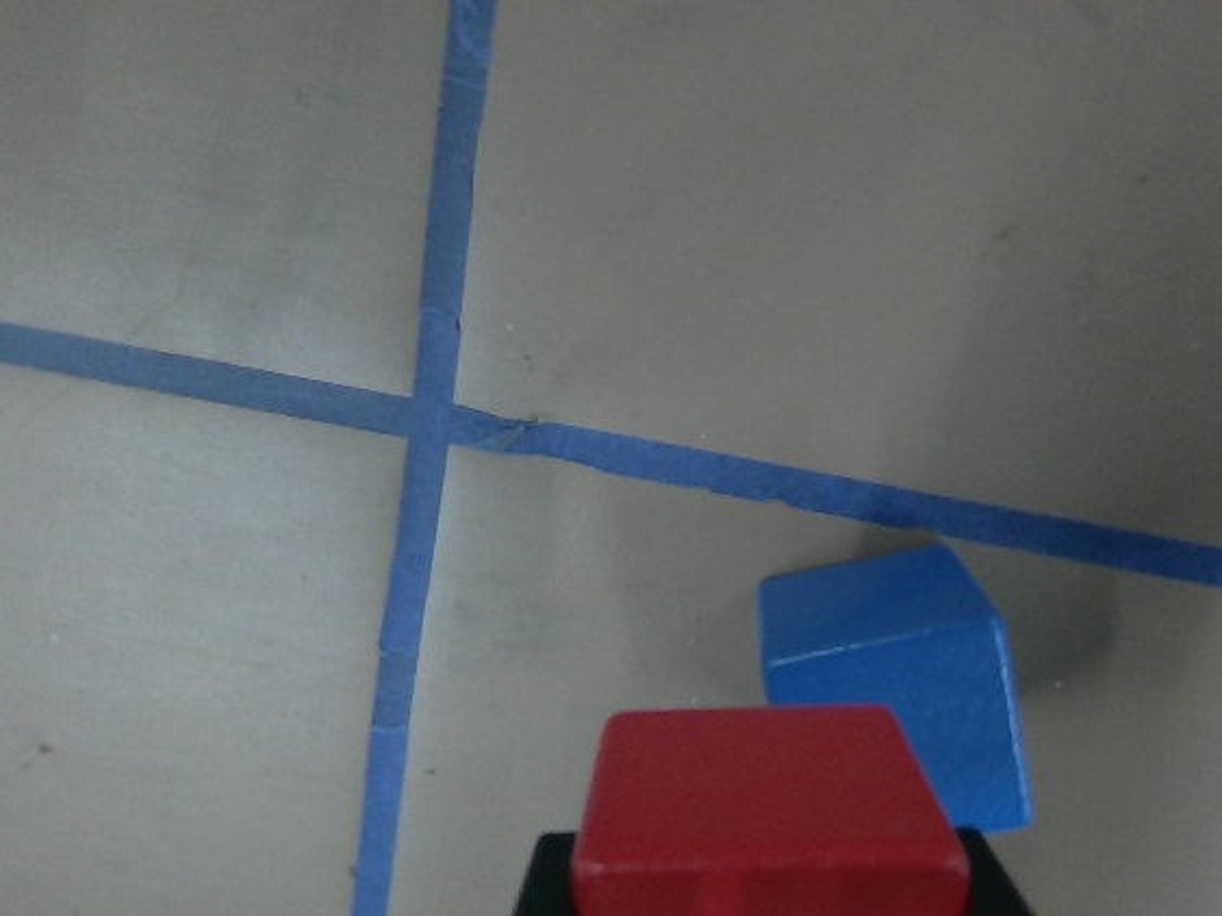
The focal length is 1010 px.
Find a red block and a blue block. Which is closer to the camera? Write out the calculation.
Red block: pixel (771, 862), depth ≈ 12.4 cm
Blue block: pixel (897, 630), depth ≈ 20.5 cm
Compare the depths: 12.4 < 20.5
Closer: red block
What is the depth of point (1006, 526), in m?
0.243
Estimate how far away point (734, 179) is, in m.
0.224
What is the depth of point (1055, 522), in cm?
24.2
